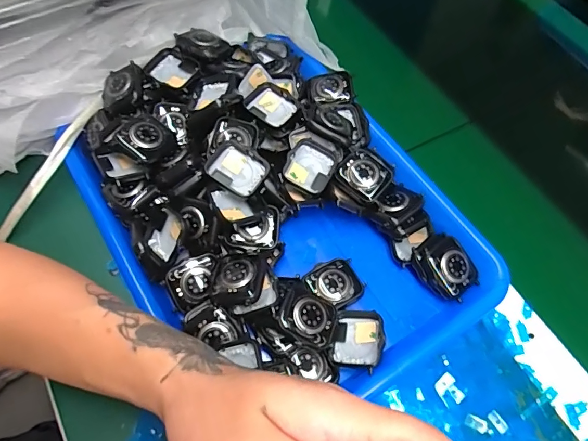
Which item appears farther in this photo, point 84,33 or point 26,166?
point 26,166

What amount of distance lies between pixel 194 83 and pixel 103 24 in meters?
0.084

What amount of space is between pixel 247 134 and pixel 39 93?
169mm

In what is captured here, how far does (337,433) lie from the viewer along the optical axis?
162 mm

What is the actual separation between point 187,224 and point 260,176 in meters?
0.066

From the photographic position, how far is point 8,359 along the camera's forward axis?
0.258 metres

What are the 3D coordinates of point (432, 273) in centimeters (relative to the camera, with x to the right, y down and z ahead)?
(10.6, 4.1, 31.8)

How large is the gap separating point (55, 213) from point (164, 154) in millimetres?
113

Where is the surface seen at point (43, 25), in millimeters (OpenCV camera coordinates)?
(-183, -142, 304)

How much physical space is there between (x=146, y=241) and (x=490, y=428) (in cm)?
28.8

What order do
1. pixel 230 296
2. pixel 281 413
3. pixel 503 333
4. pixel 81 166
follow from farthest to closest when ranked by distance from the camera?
pixel 81 166, pixel 503 333, pixel 230 296, pixel 281 413

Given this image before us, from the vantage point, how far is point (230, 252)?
31.7cm

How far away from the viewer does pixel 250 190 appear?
314 mm

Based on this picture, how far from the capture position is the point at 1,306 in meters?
0.239

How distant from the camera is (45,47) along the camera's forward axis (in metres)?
0.325

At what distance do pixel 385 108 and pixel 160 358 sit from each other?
1.671 ft

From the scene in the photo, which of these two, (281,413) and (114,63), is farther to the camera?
(114,63)

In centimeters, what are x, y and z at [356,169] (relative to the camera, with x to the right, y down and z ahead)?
(5.1, -4.2, 34.2)

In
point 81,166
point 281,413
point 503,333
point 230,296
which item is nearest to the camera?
point 281,413

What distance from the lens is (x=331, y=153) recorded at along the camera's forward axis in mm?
347

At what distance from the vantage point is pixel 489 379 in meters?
0.309

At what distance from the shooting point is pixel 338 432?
0.162 meters

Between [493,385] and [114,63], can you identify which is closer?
[493,385]
